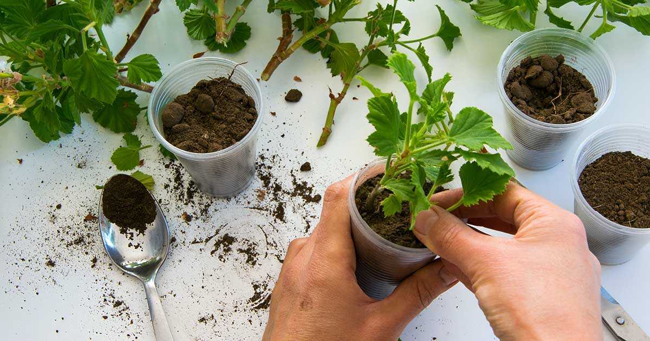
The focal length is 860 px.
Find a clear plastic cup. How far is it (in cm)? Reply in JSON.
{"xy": [545, 134], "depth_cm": 50.2}
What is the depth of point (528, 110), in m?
0.510
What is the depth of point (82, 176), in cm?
53.4
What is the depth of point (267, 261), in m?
0.516
